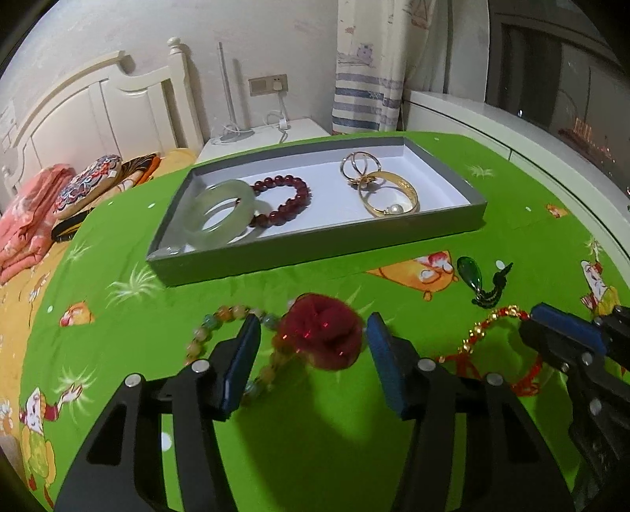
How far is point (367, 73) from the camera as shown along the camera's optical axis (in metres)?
0.66

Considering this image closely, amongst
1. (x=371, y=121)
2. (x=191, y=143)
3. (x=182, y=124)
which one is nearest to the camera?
(x=371, y=121)

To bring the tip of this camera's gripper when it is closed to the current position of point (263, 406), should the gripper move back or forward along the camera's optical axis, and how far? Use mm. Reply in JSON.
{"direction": "back", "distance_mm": 18}

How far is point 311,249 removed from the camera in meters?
0.17

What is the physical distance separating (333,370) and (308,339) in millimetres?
27

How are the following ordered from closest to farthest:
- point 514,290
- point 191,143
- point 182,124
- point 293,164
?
point 514,290, point 293,164, point 182,124, point 191,143

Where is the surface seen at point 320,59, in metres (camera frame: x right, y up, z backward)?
(0.028, 0.919, -0.842)

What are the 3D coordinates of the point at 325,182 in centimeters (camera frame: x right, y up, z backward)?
(1.2, 8.5, -26.1)

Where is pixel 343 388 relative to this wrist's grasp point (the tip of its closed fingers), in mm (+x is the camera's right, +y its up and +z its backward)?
(16, -35, 13)

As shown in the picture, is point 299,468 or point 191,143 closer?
point 299,468

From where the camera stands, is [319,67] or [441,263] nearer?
[441,263]

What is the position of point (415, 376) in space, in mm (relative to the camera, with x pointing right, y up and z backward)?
(35, -41, -72)

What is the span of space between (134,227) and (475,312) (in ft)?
1.19

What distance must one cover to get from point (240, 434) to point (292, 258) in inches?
4.84

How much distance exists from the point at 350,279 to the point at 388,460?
0.12 meters

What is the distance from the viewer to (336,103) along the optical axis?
2.601ft

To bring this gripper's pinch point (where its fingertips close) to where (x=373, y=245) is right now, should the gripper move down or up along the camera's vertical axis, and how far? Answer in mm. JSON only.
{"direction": "up", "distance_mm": 45}

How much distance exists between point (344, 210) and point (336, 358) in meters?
0.14

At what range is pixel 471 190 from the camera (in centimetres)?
19.2

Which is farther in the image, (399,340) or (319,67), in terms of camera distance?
(319,67)

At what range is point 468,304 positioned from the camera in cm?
14.4

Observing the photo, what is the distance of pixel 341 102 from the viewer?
774 millimetres

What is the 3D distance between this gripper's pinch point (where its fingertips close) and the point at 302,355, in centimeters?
2.1

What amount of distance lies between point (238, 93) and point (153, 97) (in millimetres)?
406

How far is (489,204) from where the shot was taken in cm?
22.6

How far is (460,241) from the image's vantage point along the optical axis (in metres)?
0.19

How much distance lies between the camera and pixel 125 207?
0.29 metres
